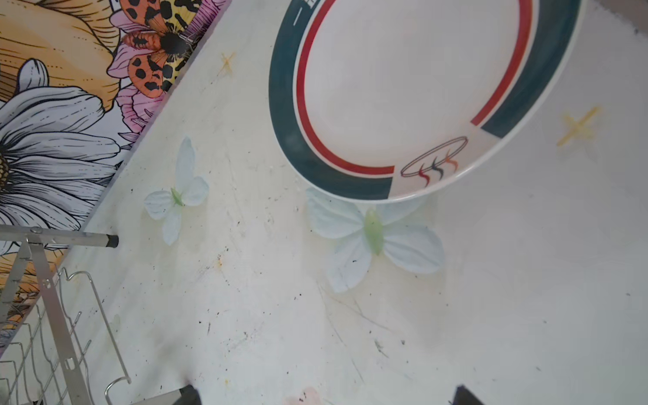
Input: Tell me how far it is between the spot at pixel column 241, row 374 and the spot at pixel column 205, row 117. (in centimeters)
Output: 25.4 cm
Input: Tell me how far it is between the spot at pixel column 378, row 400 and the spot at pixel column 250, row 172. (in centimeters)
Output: 21.0 cm
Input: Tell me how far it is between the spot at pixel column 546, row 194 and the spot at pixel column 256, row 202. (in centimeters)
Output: 21.7 cm
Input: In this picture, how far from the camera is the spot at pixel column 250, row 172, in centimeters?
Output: 28.5 cm
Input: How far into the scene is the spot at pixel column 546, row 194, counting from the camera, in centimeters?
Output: 16.0 cm
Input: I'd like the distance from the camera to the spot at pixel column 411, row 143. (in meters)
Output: 0.206 m
